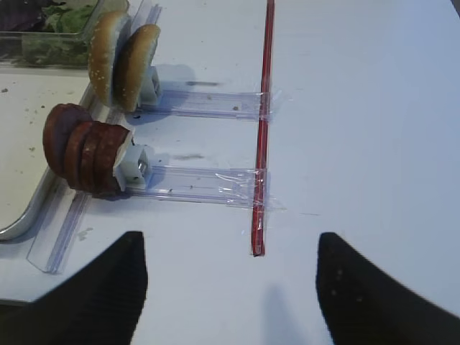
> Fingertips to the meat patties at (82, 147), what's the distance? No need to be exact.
20 cm
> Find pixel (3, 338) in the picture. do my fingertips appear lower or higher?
higher
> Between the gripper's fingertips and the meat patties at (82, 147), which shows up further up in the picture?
the meat patties at (82, 147)
